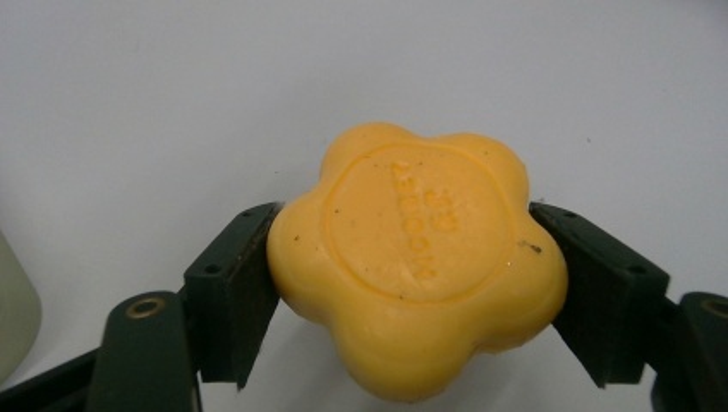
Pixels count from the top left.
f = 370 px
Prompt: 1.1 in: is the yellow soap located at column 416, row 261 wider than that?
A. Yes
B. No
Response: A.

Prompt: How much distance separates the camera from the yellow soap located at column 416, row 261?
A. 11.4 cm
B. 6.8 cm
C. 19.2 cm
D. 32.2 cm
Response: B.

